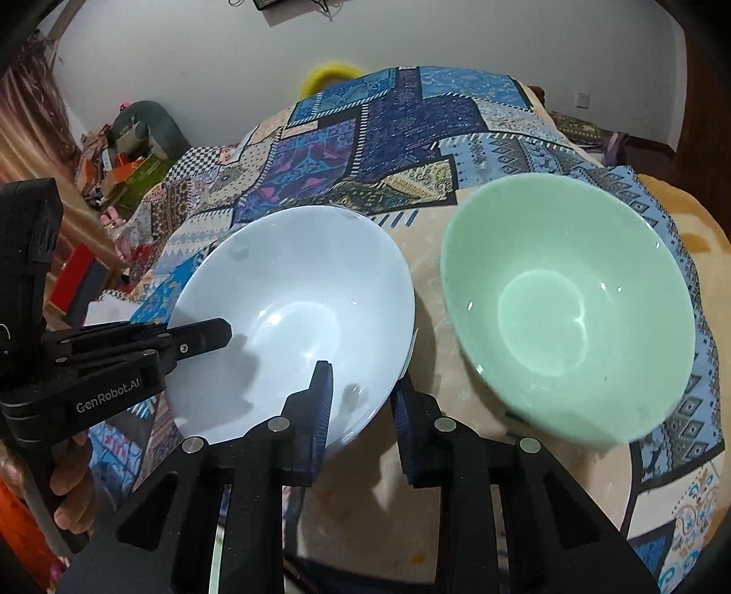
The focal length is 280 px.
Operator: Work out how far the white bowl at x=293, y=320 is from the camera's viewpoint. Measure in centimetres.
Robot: 17.6 cm
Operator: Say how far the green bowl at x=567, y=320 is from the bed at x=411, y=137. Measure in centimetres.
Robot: 31.4 cm
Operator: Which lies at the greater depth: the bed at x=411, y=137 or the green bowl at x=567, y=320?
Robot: the bed
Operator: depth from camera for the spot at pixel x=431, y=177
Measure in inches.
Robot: 11.5 in
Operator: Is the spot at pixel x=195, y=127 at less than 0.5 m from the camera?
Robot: no
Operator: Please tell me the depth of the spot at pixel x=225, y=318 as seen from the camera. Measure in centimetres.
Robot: 17.1 cm
